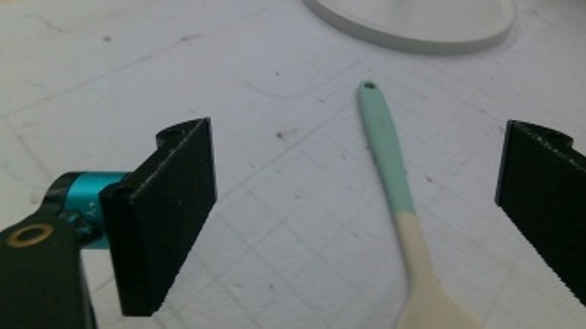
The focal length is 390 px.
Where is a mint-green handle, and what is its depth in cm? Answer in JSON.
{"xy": [374, 108], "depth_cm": 24.5}
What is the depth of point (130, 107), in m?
0.231
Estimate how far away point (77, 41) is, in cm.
27.0
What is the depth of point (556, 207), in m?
0.082
